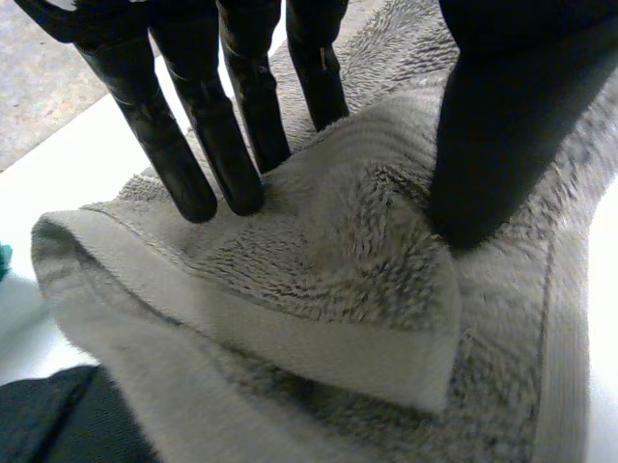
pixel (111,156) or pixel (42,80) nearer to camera pixel (111,156)
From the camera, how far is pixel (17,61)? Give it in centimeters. 47.0 centimetres
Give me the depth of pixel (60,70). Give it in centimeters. 49.9 centimetres
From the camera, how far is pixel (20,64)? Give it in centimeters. 47.2 centimetres
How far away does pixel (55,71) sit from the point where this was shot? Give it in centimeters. 49.6 centimetres
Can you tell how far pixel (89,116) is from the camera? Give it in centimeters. 51.4 centimetres
